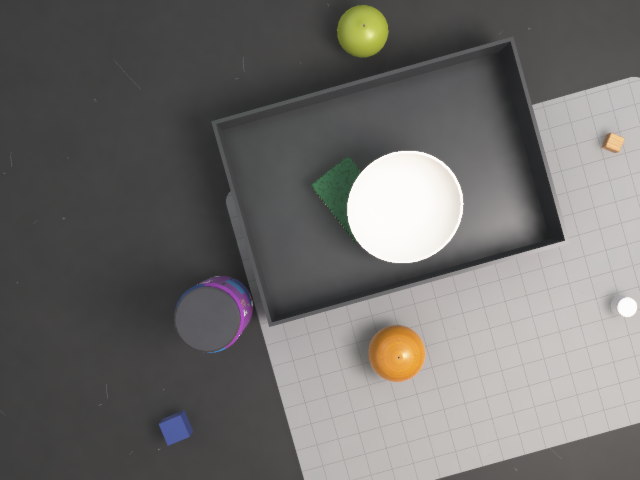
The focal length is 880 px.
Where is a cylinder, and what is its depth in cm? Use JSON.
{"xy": [624, 306], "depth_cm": 111.2}
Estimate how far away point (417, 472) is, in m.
1.15
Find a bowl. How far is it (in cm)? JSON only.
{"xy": [405, 206], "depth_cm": 110.5}
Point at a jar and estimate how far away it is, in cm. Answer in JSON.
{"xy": [213, 314], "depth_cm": 99.1}
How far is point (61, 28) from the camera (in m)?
1.14
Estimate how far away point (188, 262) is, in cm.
114.3
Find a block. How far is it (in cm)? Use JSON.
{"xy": [612, 142], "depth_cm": 111.7}
